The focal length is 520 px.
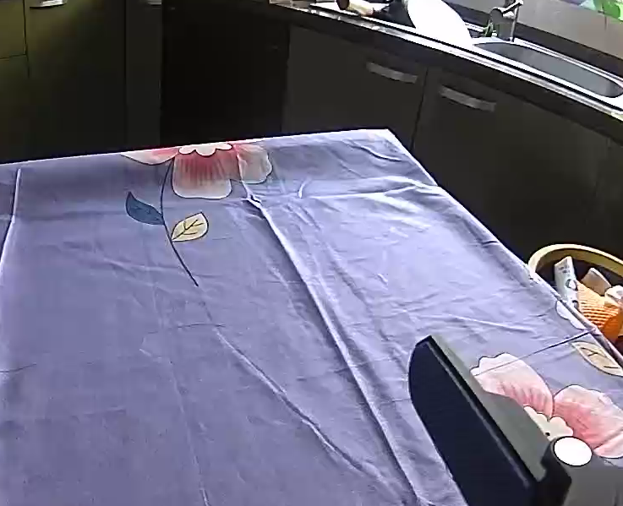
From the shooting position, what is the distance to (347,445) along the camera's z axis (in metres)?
0.30

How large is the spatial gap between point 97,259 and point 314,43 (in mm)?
938

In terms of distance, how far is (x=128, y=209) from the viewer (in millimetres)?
470

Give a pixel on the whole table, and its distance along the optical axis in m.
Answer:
(199, 405), 0.305 m

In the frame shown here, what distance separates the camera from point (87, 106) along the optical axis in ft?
5.88

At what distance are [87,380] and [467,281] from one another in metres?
0.33

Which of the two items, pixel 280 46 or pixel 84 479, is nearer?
pixel 84 479

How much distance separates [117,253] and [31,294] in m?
0.09

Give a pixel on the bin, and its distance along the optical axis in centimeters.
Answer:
(608, 309), 51.6 centimeters

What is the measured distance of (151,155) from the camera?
20.32 inches

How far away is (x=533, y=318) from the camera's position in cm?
42.6

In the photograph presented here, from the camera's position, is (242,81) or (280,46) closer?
(280,46)

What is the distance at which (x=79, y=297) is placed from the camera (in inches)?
14.18

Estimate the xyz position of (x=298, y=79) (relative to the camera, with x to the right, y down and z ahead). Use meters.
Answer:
(-0.022, -0.428, 1.248)

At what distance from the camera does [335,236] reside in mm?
486

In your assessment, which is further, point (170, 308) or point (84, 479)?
point (170, 308)

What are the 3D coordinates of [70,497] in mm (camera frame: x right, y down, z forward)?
(-118, 134, 232)

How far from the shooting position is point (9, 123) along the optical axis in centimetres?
159.2

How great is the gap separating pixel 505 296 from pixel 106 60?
177.7cm
